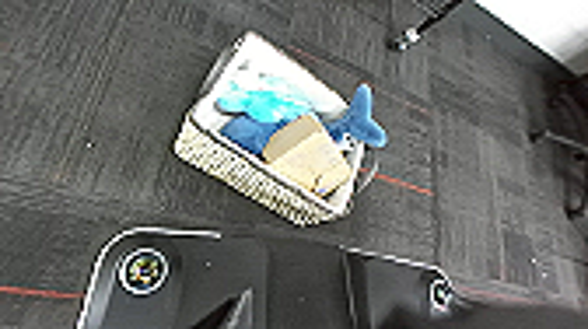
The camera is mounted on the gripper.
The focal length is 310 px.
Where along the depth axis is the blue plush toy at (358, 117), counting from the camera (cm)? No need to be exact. It's roughly 74 centimetres from the lens.
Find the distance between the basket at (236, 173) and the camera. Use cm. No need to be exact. Maybe 68 centimetres.
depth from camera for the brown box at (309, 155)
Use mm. Maybe 657 millimetres.
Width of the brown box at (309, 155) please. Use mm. Looks like 118 millimetres.
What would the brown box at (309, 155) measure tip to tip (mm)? 196 millimetres.
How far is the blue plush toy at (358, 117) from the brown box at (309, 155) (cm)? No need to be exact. 17 centimetres or so.
